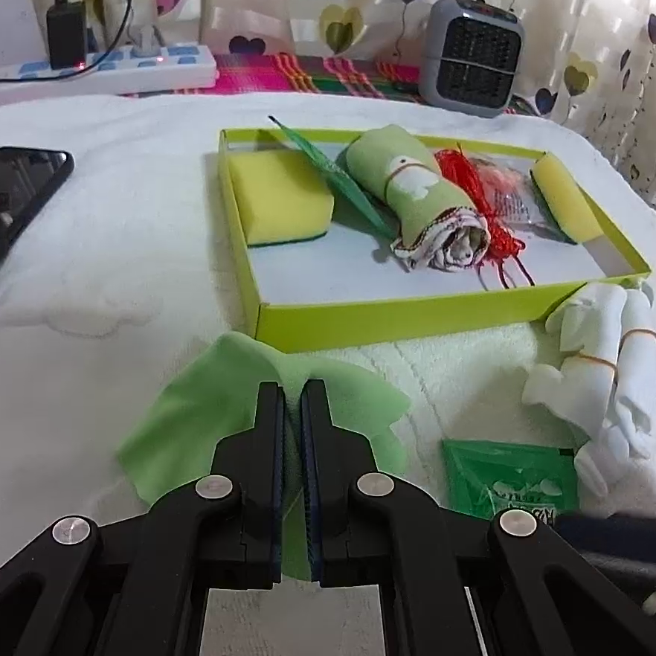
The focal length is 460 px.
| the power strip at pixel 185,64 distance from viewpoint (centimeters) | 41.5 |
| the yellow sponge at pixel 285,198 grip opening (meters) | 0.050 |
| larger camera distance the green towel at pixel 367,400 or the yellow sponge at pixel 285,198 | yellow sponge |
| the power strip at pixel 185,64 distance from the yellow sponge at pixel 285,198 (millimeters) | 266 |
